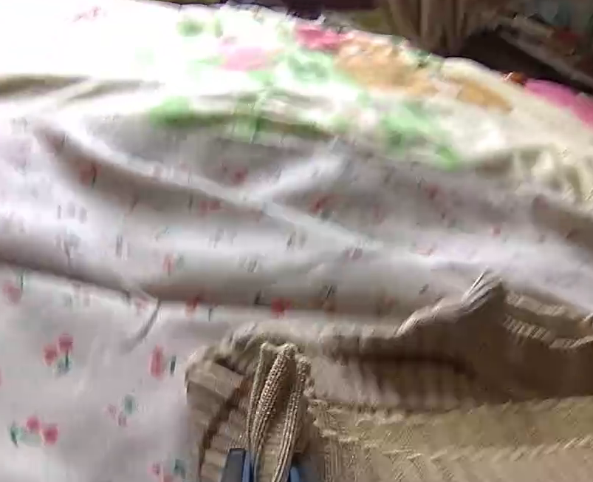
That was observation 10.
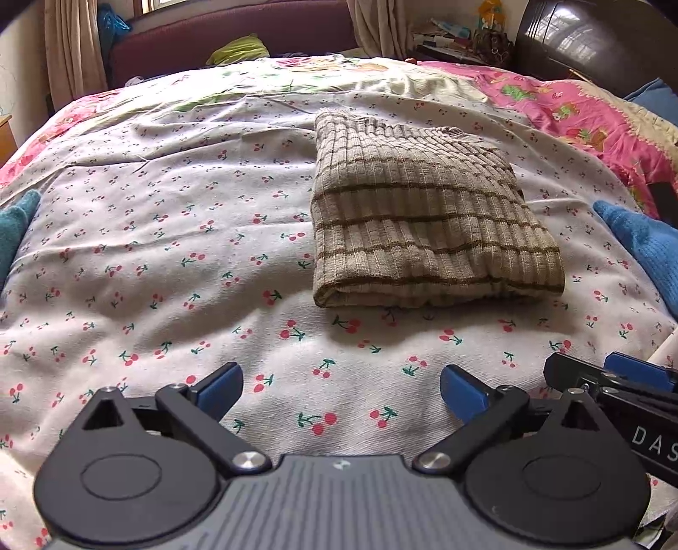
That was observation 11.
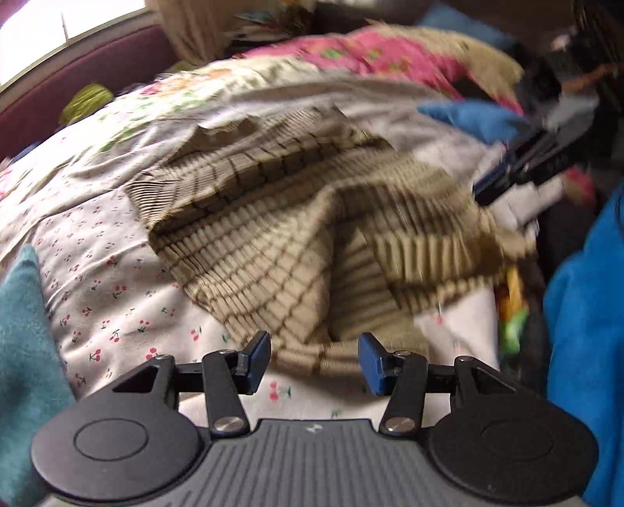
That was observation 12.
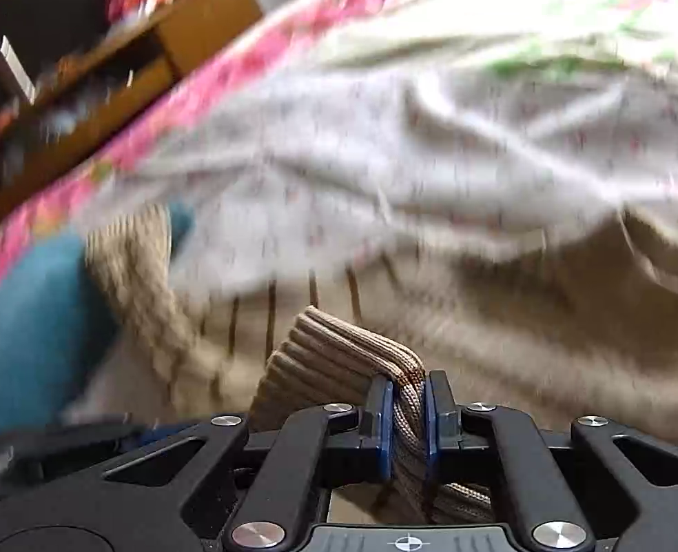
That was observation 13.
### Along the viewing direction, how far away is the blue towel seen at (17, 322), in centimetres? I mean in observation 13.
The camera is 35.9 centimeters from the blue towel seen at (17, 322).

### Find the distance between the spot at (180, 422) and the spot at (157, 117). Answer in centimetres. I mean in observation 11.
Just about 61.0 centimeters.

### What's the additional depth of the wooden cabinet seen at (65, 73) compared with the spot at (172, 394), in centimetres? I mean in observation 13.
Around 84.8 centimeters, I think.

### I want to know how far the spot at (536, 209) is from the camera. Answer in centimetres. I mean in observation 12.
Around 28.3 centimeters.

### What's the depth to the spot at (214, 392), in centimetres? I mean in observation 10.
It's roughly 20.6 centimeters from the lens.

